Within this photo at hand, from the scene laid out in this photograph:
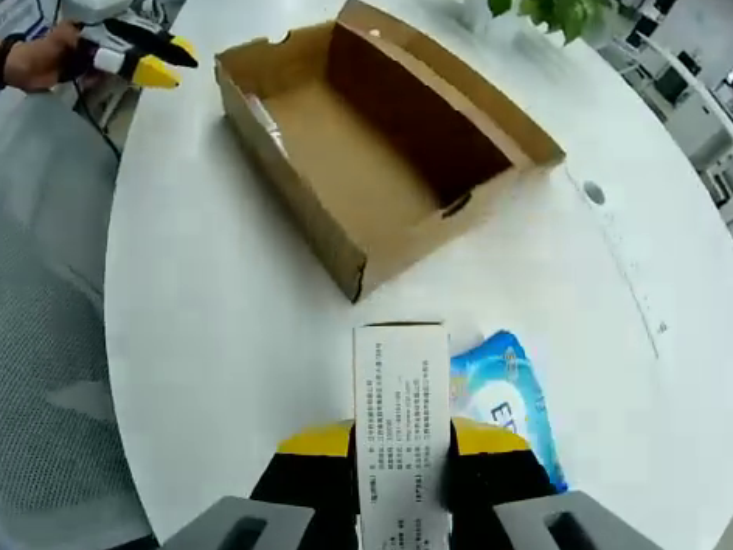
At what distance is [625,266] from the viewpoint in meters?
0.320

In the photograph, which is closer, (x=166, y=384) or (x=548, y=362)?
(x=166, y=384)

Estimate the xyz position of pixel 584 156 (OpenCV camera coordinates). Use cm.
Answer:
(32.8, -18.6, 39.6)

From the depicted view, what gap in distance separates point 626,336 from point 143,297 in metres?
0.502

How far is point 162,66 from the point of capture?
0.215m

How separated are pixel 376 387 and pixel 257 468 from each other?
18.8 centimetres

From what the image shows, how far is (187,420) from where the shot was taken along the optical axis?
21.5 cm

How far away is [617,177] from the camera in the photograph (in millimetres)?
390

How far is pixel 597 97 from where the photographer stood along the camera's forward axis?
50.2 centimetres

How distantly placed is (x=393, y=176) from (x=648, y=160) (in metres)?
0.551

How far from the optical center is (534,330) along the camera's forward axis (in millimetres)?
274

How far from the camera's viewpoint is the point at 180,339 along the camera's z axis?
0.788ft

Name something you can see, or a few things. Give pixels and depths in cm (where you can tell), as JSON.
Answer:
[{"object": "box", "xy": [354, 145], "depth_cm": 33.6}, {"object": "blue packet", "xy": [513, 401], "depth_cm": 20.6}, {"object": "grey mesh chair", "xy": [28, 331]}, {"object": "white printed strip", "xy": [401, 424], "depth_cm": 8.6}]

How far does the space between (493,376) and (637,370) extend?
0.744 feet

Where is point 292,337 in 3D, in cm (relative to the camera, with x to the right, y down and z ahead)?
(-5.9, 4.9, 25.2)

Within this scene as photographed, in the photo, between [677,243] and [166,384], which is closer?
[166,384]

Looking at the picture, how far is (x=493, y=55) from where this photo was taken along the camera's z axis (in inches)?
19.24

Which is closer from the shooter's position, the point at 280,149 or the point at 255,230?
the point at 280,149
